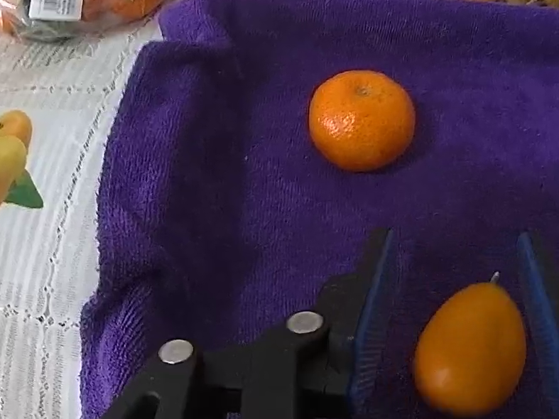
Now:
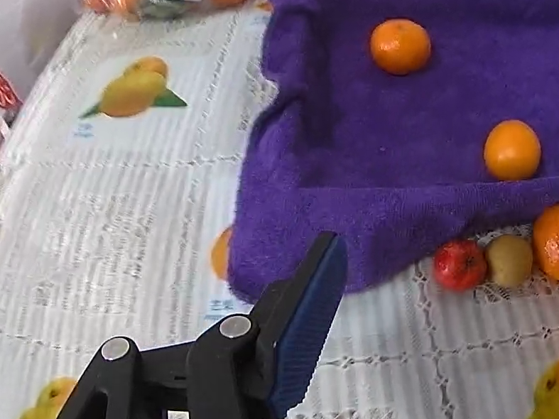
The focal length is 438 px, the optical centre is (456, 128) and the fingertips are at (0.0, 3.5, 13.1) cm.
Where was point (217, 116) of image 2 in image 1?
[74, 239]
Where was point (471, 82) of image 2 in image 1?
[483, 178]
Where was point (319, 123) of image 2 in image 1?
[205, 285]
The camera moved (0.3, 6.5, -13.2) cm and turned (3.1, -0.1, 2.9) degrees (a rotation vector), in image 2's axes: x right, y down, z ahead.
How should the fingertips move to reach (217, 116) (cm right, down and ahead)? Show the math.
Same point in image 1: (74, 239)
Lens distortion: too large to triangulate
Depth ~ 25.1 cm
Right of the camera ~ -15.3 cm
Down from the camera ~ -0.7 cm
Offset = (right, down, depth) - fingertips = (-15.3, -0.7, 25.1) - (0.0, 3.5, 13.1) = (-15.3, -4.2, 12.0) cm
Between the fingers? no
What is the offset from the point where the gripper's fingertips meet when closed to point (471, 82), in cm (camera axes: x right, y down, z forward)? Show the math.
Same point in image 1: (483, 178)
Lens distortion: small
Corrected for the turn = (483, 178) rotated by (-3.1, 0.1, -2.9) degrees = (487, 201)
Shift in y = 201 - 82 = 119 px
Pixels from centre = 201 - 128 = 73 px
Depth = (focal length * move down - pixels from centre * move ahead) / shift = (438 * 6.5 - 73 * (-13.2)) / 119 = (2847 - (-963.6)) / 119 = 3810.6 / 119 = 32.0 cm
Right of the camera = (x - centre x) * depth / focal length = (471 - 456) * 32.0 / 438 = 1.1 cm
Down from the camera = (y - centre y) * depth / focal length = (82 - 128) * 32.0 / 438 = -3.4 cm
Offset = (right, down, depth) - fingertips = (1.1, -3.4, 32.0) - (0.0, 3.5, 13.1) = (1.1, -6.9, 18.9) cm
Between the fingers? no
